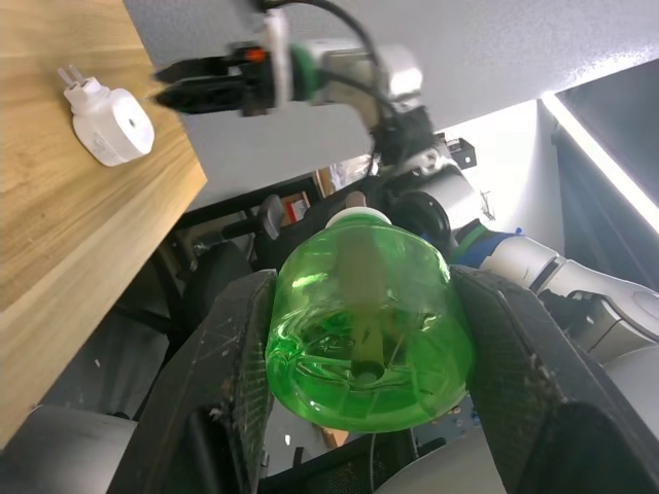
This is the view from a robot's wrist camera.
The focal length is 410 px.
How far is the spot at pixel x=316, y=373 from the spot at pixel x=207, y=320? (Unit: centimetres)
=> About 2.6cm.
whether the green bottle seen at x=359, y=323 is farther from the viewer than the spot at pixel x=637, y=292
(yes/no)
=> No.
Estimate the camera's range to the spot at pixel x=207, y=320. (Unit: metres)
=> About 0.074m.
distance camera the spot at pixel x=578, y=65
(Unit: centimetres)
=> About 86.4cm.
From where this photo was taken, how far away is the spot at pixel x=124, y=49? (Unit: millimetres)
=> About 485mm.
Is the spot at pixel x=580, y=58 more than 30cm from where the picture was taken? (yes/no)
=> Yes.
